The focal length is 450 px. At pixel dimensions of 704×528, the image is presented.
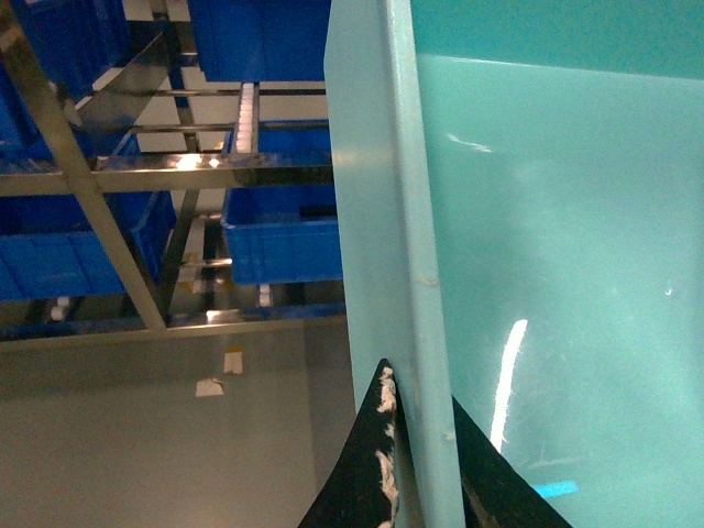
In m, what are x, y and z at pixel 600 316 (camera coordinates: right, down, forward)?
(0.105, 0.019, 0.193)

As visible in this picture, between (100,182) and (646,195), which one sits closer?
(646,195)

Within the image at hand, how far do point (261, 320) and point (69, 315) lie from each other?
420 mm

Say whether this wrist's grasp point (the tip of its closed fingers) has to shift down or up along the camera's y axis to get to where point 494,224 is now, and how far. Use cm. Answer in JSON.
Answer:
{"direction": "up", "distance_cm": 4.3}

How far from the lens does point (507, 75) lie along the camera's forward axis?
0.636ft

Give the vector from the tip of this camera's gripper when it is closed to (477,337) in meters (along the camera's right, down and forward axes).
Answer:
(0.037, 0.002, 0.075)

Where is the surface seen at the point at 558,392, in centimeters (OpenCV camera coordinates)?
(8.0, 4.8, 18.0)

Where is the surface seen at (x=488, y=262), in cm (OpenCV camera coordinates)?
(5.3, -0.5, 18.2)

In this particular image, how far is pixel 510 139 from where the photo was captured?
0.630 feet

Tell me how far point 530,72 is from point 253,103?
71.7cm

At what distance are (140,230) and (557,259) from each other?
80.5cm

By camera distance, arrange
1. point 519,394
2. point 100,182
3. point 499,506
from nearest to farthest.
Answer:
point 499,506
point 519,394
point 100,182

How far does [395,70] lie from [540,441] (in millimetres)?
159

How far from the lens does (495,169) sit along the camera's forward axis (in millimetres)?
189

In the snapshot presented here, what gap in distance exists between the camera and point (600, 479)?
0.582 feet

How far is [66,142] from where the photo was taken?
55.2 centimetres

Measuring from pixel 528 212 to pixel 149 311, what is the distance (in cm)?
82.9

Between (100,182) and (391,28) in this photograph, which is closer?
(391,28)

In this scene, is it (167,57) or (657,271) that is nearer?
(657,271)

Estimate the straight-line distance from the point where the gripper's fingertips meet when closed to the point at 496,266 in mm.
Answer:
99

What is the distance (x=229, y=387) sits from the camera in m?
1.110

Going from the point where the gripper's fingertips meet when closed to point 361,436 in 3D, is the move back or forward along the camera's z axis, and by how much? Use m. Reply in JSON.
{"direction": "back", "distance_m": 0.031}

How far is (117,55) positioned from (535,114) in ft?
3.465

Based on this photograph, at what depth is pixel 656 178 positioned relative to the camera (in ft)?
0.693

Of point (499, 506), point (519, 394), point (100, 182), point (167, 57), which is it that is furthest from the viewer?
point (167, 57)

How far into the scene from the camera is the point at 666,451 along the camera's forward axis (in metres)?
0.189

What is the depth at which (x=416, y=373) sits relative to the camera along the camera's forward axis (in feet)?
0.236
